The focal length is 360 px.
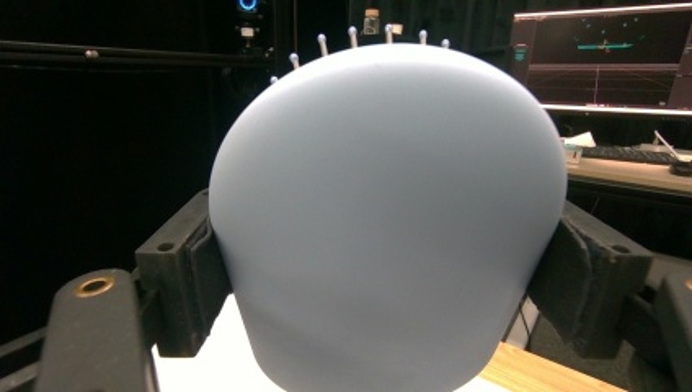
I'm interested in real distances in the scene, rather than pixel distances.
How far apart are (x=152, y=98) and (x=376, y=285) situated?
1279 mm

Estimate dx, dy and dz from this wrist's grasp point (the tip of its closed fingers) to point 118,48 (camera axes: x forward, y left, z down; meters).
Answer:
(0.849, 0.629, -0.409)

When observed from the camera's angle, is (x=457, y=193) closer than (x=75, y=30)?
Yes

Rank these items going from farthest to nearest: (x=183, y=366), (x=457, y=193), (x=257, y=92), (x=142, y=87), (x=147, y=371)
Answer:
(x=257, y=92), (x=142, y=87), (x=183, y=366), (x=457, y=193), (x=147, y=371)

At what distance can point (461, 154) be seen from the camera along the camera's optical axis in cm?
6.7

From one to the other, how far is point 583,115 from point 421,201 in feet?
5.06

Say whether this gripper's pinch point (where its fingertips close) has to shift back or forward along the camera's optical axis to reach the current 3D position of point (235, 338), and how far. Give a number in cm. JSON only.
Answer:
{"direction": "forward", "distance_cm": 32.9}

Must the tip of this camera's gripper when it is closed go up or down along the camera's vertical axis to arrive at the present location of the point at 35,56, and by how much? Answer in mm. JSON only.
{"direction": "up", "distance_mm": 335}

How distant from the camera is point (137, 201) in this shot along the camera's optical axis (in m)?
1.17

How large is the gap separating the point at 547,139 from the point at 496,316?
0.04 m

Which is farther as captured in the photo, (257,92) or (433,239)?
(257,92)

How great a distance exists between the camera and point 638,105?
3.996 feet

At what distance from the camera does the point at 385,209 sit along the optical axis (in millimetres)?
71

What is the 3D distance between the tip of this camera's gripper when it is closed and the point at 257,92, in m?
1.46

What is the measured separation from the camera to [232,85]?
4.481 ft

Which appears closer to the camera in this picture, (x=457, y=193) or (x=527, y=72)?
(x=457, y=193)

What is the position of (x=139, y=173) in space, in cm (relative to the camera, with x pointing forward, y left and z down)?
(115.7, 67.4, -7.1)

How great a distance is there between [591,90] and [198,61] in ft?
4.53

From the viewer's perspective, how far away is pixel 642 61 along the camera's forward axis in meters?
1.19

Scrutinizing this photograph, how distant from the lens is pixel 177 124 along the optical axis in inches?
48.53

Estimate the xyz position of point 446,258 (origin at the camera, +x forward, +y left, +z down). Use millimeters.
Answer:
(75, -21, 13)

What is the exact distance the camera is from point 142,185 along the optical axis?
3.851 feet

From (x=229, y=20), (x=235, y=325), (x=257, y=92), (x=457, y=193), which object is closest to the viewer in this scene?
(x=457, y=193)

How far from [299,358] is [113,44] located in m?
1.21

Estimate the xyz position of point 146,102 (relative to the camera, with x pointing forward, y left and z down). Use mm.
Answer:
(1126, 636, -299)

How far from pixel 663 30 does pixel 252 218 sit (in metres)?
1.60

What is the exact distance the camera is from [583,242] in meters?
0.07
